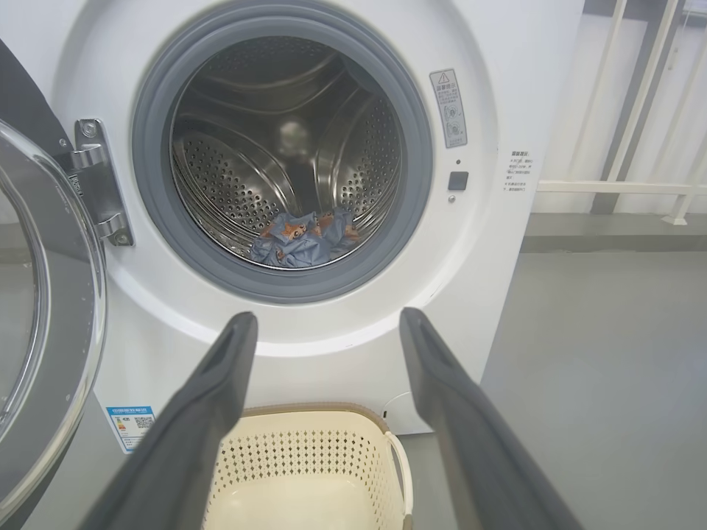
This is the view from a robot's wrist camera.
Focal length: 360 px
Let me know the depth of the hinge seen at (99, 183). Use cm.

33.1

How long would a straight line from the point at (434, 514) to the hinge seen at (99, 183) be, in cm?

58.3

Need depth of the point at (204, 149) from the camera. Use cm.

61.0

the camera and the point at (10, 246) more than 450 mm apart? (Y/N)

N

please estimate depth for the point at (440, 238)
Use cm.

44.1

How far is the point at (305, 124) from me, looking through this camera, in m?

0.624

